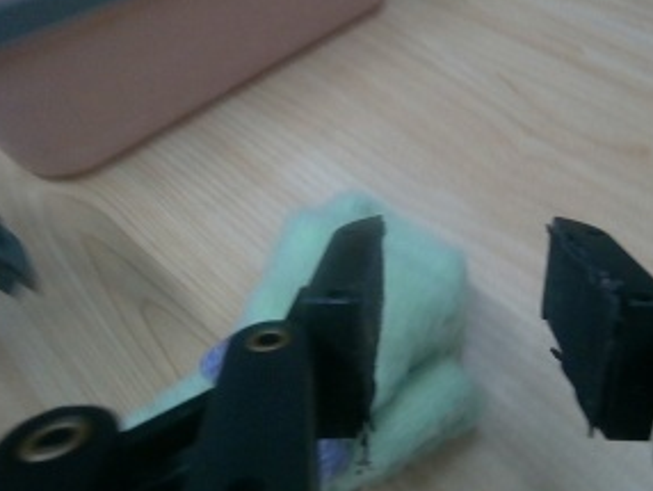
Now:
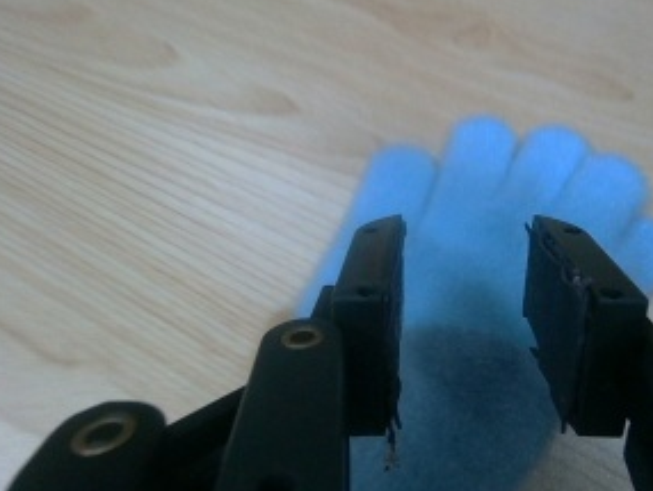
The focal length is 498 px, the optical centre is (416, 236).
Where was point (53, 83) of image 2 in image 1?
[652, 198]
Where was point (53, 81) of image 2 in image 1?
[652, 197]
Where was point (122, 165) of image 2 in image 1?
out of view
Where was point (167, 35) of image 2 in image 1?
out of view
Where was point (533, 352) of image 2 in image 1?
on the gripper
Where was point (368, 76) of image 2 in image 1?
out of view
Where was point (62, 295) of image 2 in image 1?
out of view
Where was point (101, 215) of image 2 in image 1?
out of view
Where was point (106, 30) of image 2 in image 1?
out of view
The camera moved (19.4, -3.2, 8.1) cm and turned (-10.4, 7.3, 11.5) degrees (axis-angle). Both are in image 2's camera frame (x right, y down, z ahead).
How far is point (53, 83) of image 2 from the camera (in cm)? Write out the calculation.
Same point in image 1: (652, 198)
Lens distortion: small
With the camera's turn undone = (652, 198) rotated by (10.4, -7.3, -11.5) degrees = (565, 69)
Disparity in x = 565 - 53 = 512 px
Pixels from centre = 565 - 416 = 149 px
Depth = (focal length × move right - pixels from centre × move ahead) / disparity = (498 × 19.4 - 149 × 8.1) / 512 = (9661.2 - 1206.9) / 512 = 8454.3 / 512 = 16.5 cm
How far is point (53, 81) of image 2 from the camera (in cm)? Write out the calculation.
Same point in image 1: (652, 197)
Lens distortion: small
With the camera's turn undone = (652, 197) rotated by (10.4, -7.3, -11.5) degrees = (565, 68)
Disparity in x = 565 - 53 = 512 px
Pixels from centre = 565 - 416 = 149 px
Depth = (focal length × move right - pixels from centre × move ahead) / disparity = (498 × 19.4 - 149 × 8.1) / 512 = (9661.2 - 1206.9) / 512 = 8454.3 / 512 = 16.5 cm
